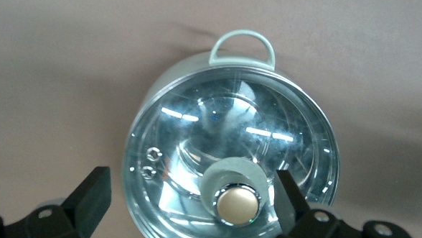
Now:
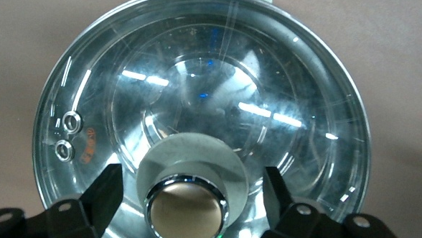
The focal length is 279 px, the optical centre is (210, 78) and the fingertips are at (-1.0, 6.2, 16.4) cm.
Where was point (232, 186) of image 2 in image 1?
[259, 187]
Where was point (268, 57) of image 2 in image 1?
[268, 95]
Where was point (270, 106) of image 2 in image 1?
[270, 128]
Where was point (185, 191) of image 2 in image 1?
[235, 192]
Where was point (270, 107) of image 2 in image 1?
[270, 129]
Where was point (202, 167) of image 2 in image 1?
[242, 177]
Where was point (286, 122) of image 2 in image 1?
[282, 138]
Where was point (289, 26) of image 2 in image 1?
[284, 84]
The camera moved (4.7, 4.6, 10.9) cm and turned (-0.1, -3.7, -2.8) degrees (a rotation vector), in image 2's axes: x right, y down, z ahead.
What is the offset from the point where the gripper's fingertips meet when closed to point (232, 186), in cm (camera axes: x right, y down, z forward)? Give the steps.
Match in image 1: (259, 187)
Lens distortion: small
Without the rotation = (259, 187) rotated by (0.1, 3.7, 2.8) degrees = (272, 191)
Shift in x = 272 - 232 = 40 px
Pixels from centre = 272 - 210 = 62 px
Depth = (focal length × move right - pixels from centre × move ahead) / shift = (279 × 4.7 - 62 × 10.9) / 40 = (1311.3 - 675.8) / 40 = 635.5 / 40 = 15.9 cm
Right of the camera = (x - centre x) × depth / focal length = (232 - 210) × 15.9 / 279 = 1.3 cm
Down from the camera = (y - centre y) × depth / focal length = (186 - 78) × 15.9 / 279 = 6.2 cm
From the fingertips = (right, down, depth) - fingertips = (1.3, 6.2, 15.9) - (-1.0, 6.2, 16.4) = (2.3, 0.0, -0.5) cm
Between the fingers? maybe
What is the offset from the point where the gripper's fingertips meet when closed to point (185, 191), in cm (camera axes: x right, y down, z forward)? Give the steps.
Match in image 1: (235, 192)
Lens distortion: small
Without the rotation = (235, 192) rotated by (0.1, 3.7, 2.8) degrees = (248, 194)
Shift in x = 248 - 185 = 63 px
Pixels from centre = 248 - 210 = 38 px
Depth = (focal length × move right - pixels from centre × move ahead) / shift = (279 × 4.7 - 38 × 10.9) / 63 = (1311.3 - 414.2) / 63 = 897.1 / 63 = 14.2 cm
Right of the camera = (x - centre x) × depth / focal length = (185 - 210) × 14.2 / 279 = -1.3 cm
Down from the camera = (y - centre y) × depth / focal length = (191 - 78) × 14.2 / 279 = 5.8 cm
From the fingertips = (right, down, depth) - fingertips = (-1.3, 5.8, 14.2) - (-1.0, 6.2, 16.4) = (-0.3, -0.4, -2.2) cm
Between the fingers? yes
